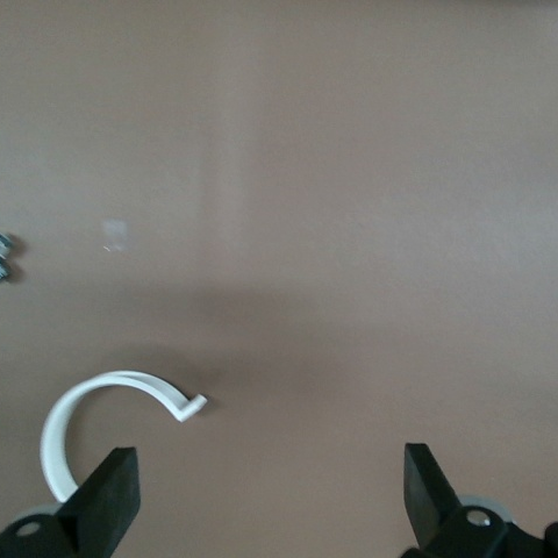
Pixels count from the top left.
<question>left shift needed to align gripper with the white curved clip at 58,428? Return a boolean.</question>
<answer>true</answer>
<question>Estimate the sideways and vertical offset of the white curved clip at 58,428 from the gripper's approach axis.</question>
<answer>left by 0.243 m, then down by 0.113 m</answer>
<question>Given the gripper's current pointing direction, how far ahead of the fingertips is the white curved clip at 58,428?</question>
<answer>about 0.290 m</answer>
